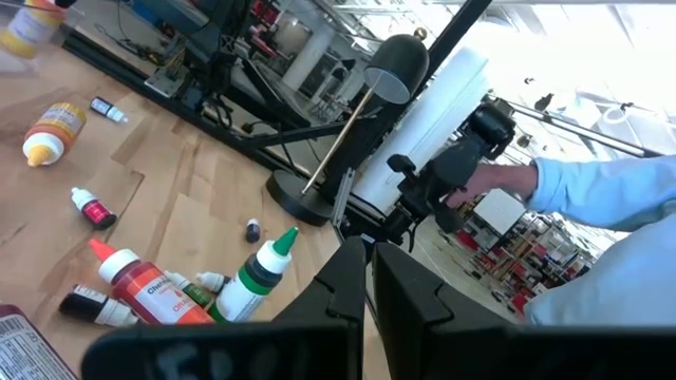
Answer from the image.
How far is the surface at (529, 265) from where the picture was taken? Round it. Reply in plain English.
Roughly 132 inches.
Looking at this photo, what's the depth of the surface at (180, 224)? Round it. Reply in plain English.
12 inches from the camera.
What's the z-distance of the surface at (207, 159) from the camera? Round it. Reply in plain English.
Roughly 17 inches.
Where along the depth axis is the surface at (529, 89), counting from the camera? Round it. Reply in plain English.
Close to 140 inches.
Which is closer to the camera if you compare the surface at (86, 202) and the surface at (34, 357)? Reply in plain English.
It looks like the surface at (34, 357) is nearer.
